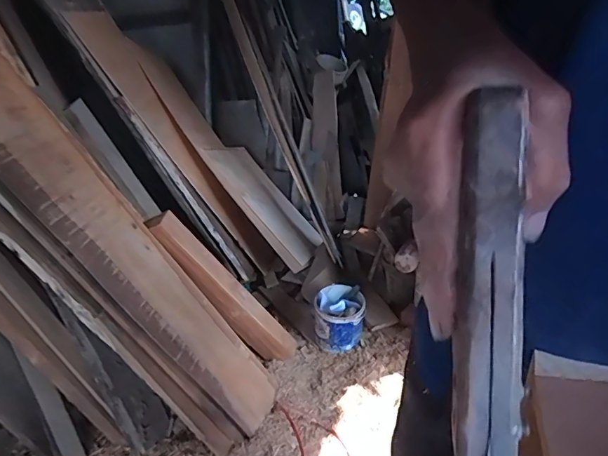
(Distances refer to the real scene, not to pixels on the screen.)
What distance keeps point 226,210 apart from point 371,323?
0.881 meters

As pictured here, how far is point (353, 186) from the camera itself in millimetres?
2546

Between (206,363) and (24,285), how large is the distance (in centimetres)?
50.2

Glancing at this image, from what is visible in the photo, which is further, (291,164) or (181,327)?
(291,164)

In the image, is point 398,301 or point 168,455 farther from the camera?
point 398,301

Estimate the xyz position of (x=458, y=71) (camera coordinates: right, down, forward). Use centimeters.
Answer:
(6.5, -6.5, 18.1)

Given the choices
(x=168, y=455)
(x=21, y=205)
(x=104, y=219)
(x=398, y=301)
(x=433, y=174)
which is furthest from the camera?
(x=398, y=301)

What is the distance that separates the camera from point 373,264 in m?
1.885

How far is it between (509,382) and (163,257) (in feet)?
3.995

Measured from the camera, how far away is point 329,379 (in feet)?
4.904

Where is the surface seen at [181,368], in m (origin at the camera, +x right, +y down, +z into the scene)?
(-0.330, 0.383, 1.177)

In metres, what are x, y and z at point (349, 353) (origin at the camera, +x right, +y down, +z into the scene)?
(0.171, 0.469, 1.582)

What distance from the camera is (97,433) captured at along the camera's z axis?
135.9 cm

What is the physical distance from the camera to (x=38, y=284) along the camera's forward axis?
43.52 inches

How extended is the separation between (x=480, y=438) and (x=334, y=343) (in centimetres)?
146.7

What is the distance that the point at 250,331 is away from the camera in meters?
1.494

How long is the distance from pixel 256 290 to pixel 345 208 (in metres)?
0.708

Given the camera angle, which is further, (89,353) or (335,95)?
(335,95)

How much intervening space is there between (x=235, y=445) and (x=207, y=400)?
0.175 m

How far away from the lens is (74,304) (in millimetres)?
1080

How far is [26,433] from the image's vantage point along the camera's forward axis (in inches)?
52.31

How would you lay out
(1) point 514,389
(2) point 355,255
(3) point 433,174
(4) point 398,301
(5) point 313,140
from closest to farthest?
(1) point 514,389 < (3) point 433,174 < (4) point 398,301 < (2) point 355,255 < (5) point 313,140

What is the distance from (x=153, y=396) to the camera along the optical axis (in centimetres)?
135.7
